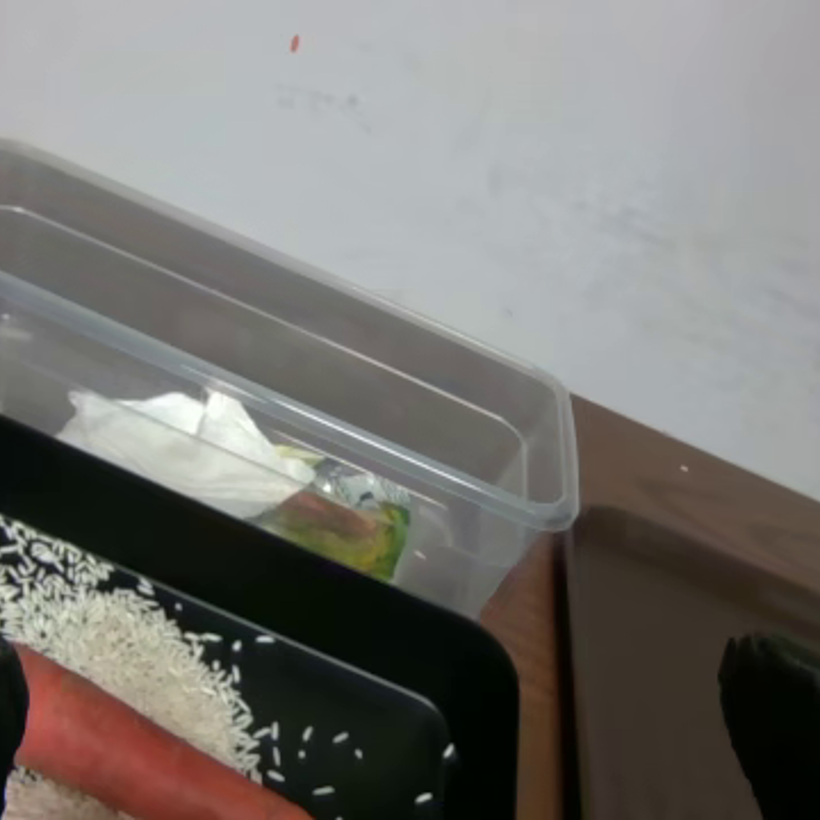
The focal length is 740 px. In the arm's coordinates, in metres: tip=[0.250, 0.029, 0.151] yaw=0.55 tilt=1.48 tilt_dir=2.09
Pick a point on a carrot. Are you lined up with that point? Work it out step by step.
Carrot: pixel (94, 743)
Spot straight below the gripper: below the picture
Error right in the picture ≈ -0.032 m
Error up in the picture ≈ 0.067 m
Picture right, in the arm's axes = (cos(yaw), sin(yaw)) = (cos(0.55), sin(0.55)) = (0.853, 0.523)
Picture up, in the arm's axes = (-sin(yaw), cos(yaw)) = (-0.523, 0.853)
Move = error right × picture right + error up × picture up = -0.032 × (0.853, 0.523) + 0.067 × (-0.523, 0.853) = (-0.062, 0.040) m
New position = tip + move = (0.250, 0.029) + (-0.062, 0.040) = (0.188, 0.069) m
Length of the move = √((-0.062)² + 0.040²) = 0.074 m
Lined up (within 0.02 m)? 0.074 ≥ 0.02, so no
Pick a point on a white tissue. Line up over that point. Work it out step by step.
White tissue: pixel (192, 443)
Spot straight below the gripper: below the picture
Error right in the picture ≈ -0.035 m
Error up in the picture ≈ 0.189 m
Picture right, in the arm's axes = (cos(yaw), sin(yaw)) = (cos(0.55), sin(0.55)) = (0.853, 0.523)
Picture up, in the arm's axes = (-sin(yaw), cos(yaw)) = (-0.523, 0.853)
Move = error right × picture right + error up × picture up = -0.035 × (0.853, 0.523) + 0.189 × (-0.523, 0.853) = (-0.129, 0.143) m
New position = tip + move = (0.250, 0.029) + (-0.129, 0.143) = (0.121, 0.172) m
Length of the move = √((-0.129)² + 0.143²) = 0.193 m
Lined up before moving (within 0.02 m)? 0.193 ≥ 0.02, so no
